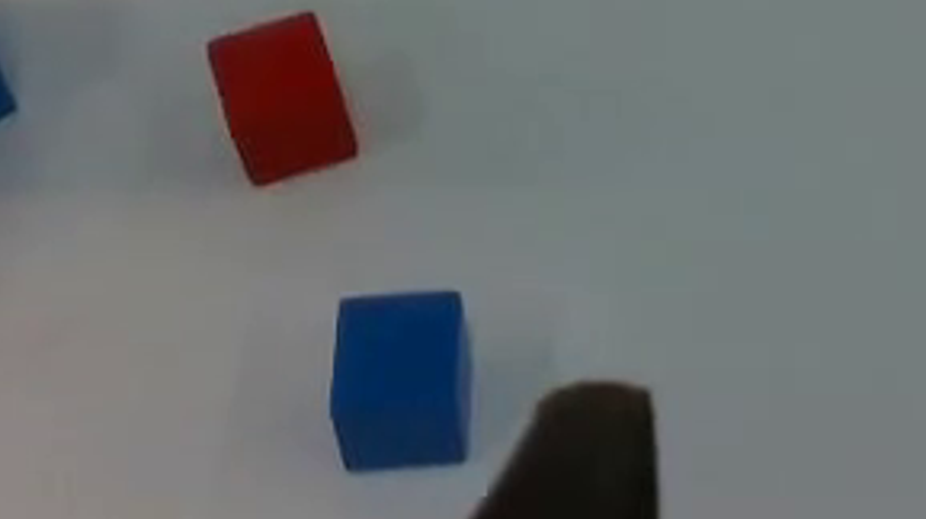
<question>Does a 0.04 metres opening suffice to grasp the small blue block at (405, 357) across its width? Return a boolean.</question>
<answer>true</answer>
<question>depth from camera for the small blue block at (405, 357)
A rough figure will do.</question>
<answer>0.44 metres</answer>
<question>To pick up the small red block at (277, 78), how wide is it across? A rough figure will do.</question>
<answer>0.03 metres</answer>
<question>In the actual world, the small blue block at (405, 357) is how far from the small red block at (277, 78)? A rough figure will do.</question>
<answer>0.09 metres</answer>
